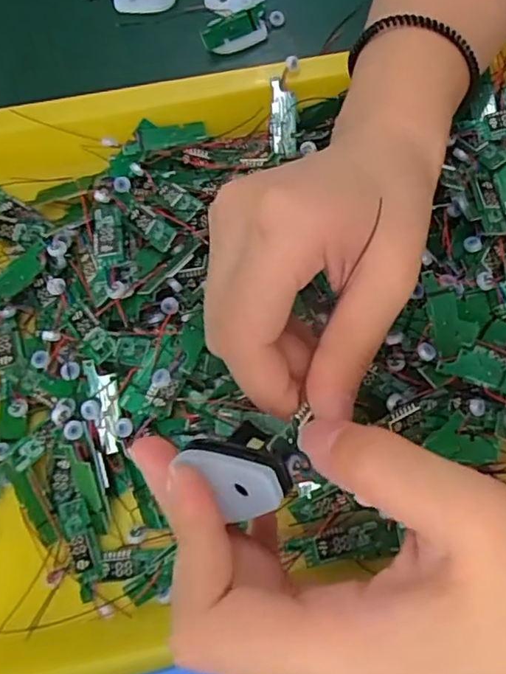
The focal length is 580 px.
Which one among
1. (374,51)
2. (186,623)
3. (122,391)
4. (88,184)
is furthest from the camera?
(88,184)

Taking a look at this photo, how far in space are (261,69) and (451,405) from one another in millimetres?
189

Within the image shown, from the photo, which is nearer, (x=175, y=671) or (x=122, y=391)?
(x=175, y=671)

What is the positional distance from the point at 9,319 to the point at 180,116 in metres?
0.131

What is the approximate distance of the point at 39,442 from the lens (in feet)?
0.937

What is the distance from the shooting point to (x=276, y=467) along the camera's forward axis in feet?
0.529

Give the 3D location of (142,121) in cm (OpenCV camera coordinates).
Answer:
(-5.6, -11.2, 29.6)

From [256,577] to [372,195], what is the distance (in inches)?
4.40

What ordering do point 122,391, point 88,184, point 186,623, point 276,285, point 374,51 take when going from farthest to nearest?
point 88,184 → point 122,391 → point 374,51 → point 276,285 → point 186,623

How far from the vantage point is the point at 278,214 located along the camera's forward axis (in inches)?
6.35

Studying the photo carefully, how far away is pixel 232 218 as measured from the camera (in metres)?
0.173

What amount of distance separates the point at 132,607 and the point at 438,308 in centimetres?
18.3

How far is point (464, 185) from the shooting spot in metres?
0.275

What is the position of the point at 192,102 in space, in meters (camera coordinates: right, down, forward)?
(-0.031, -0.121, 0.290)

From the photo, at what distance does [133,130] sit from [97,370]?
0.405ft

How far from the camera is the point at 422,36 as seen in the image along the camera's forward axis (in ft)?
0.715

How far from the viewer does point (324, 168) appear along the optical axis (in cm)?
18.2

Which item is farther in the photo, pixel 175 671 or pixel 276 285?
pixel 175 671

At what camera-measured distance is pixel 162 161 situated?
11.93 inches

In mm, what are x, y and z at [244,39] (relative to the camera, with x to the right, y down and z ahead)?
(-6, -173, 320)

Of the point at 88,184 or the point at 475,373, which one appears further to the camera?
the point at 88,184

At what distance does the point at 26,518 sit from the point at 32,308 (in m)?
0.095

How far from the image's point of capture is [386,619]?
5.54 inches
